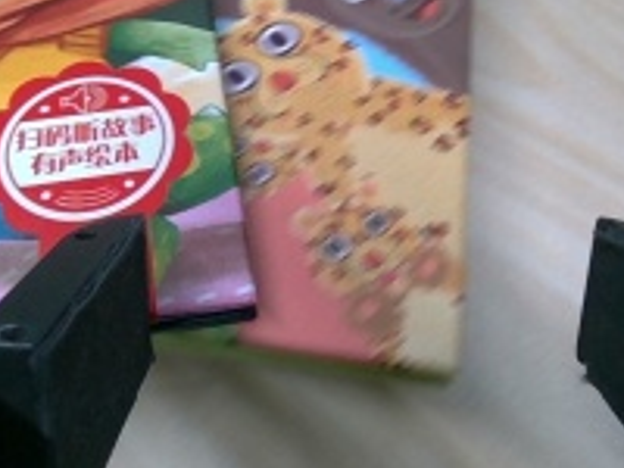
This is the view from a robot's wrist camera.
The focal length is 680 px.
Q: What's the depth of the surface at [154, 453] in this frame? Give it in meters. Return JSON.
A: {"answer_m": 0.130}
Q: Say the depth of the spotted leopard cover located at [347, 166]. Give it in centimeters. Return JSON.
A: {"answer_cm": 12.8}
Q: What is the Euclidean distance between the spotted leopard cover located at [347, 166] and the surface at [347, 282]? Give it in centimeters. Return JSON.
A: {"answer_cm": 2.3}
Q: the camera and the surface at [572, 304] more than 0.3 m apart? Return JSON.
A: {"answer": false}
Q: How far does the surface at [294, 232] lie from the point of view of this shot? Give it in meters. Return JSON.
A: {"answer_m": 0.121}
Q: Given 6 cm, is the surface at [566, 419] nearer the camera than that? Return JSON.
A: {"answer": false}
